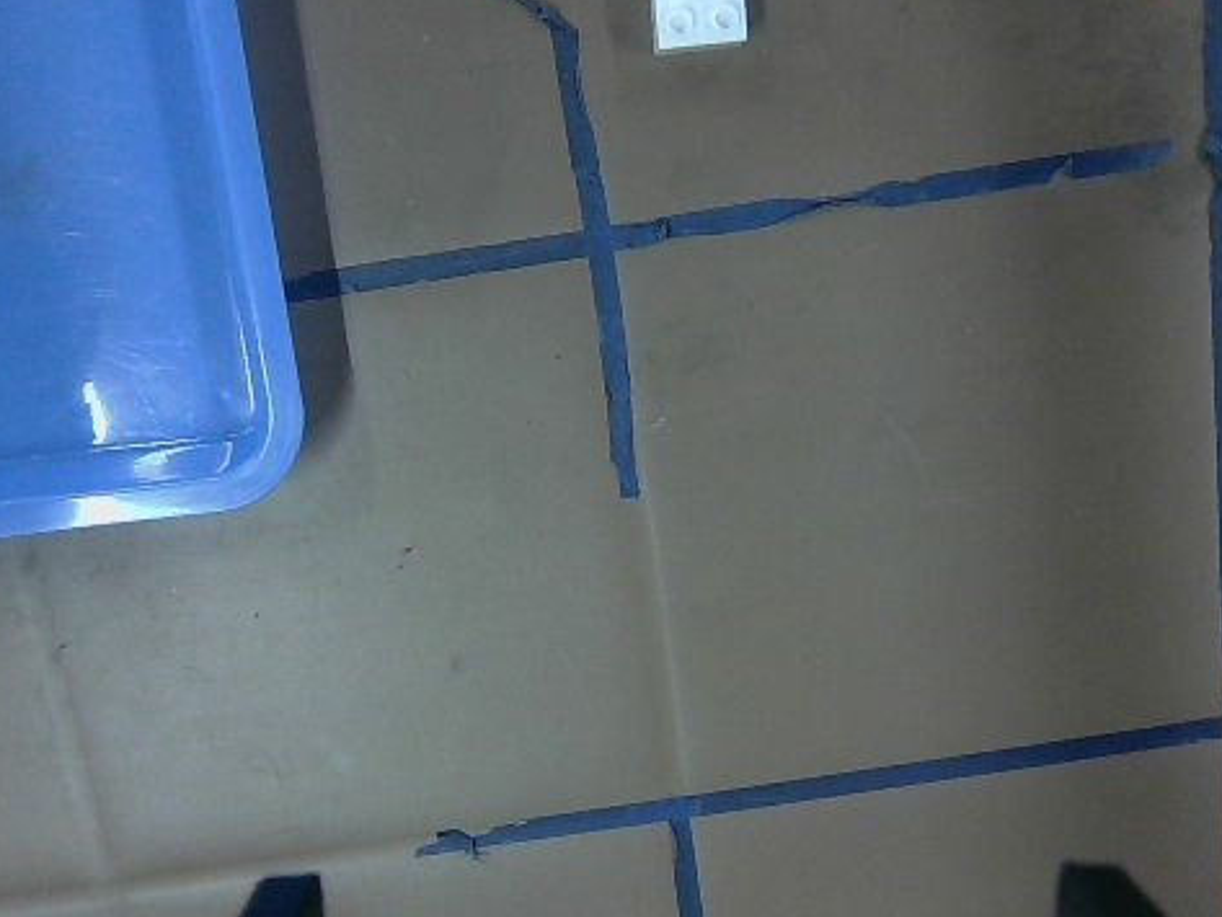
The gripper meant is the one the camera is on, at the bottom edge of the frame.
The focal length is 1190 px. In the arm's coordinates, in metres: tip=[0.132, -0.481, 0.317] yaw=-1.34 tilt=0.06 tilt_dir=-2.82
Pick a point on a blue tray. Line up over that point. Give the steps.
Blue tray: at (29, 331)
Going straight down, the gripper lands at: (622, 484)
Gap right in the image ≈ -0.226 m
Gap up in the image ≈ 0.065 m
Image right, in the arm's axes = (cos(yaw), sin(yaw)) = (cos(-1.34), sin(-1.34)) = (0.229, -0.973)
Image up, in the arm's axes = (-sin(yaw), cos(yaw)) = (0.973, 0.229)
Move = gap right · image right + gap up · image up = -0.226 · (0.229, -0.973) + 0.065 · (0.973, 0.229) = (0.011, 0.235) m
Goal = tip + move = (0.132, -0.481) + (0.011, 0.235) = (0.143, -0.246) m
Distance to move = √(0.011² + 0.235²) = 0.235 m
Lined up before the move (within 0.02 m)? 0.235 ≥ 0.02, so no
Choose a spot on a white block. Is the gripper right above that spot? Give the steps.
White block: at (701, 11)
Going straight down, the gripper lands at: (622, 484)
Gap right in the image ≈ 0.031 m
Gap up in the image ≈ 0.175 m
Image right, in the arm's axes = (cos(yaw), sin(yaw)) = (cos(-1.34), sin(-1.34)) = (0.229, -0.973)
Image up, in the arm's axes = (-sin(yaw), cos(yaw)) = (0.973, 0.229)
Move = gap right · image right + gap up · image up = 0.031 · (0.229, -0.973) + 0.175 · (0.973, 0.229) = (0.177, 0.010) m
Goal = tip + move = (0.132, -0.481) + (0.177, 0.010) = (0.309, -0.471) m
Distance to move = √(0.177² + 0.010²) = 0.177 m
Lined up (within 0.02 m)? 0.177 ≥ 0.02, so no
